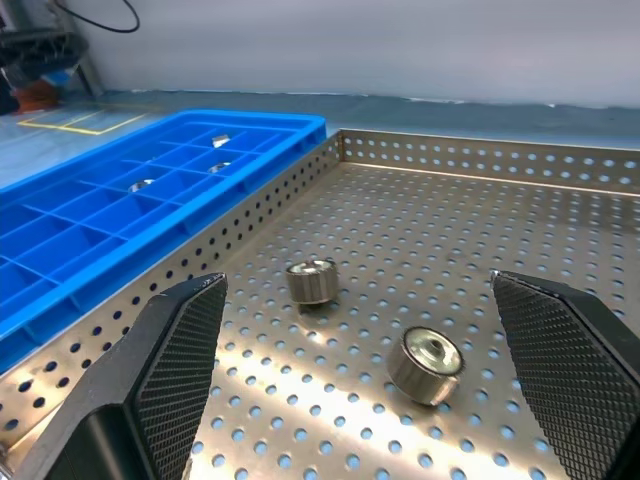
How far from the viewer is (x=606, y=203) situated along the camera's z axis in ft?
1.149

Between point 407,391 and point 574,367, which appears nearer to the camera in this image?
point 574,367

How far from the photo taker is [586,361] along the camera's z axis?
0.068 meters

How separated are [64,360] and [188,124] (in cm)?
42.0

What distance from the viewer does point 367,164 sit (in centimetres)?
48.1

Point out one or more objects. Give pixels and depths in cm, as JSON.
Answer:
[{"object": "perforated steel tray", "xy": [561, 162], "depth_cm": 37.1}]

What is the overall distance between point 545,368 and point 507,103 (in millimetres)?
586

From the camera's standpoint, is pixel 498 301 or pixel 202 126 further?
pixel 202 126

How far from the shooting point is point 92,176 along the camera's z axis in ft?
1.627

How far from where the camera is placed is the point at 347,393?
23.0 cm

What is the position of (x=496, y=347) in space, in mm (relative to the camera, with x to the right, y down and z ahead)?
(113, 66, 242)

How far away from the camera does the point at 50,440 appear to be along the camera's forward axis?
5.3 cm

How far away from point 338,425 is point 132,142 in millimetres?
475

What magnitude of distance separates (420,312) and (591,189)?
0.765 feet

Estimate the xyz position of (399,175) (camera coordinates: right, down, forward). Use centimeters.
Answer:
(9.8, -7.4, 45.0)

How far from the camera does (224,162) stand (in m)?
0.490

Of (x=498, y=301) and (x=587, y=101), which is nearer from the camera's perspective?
(x=498, y=301)

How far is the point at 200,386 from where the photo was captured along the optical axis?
0.081 meters
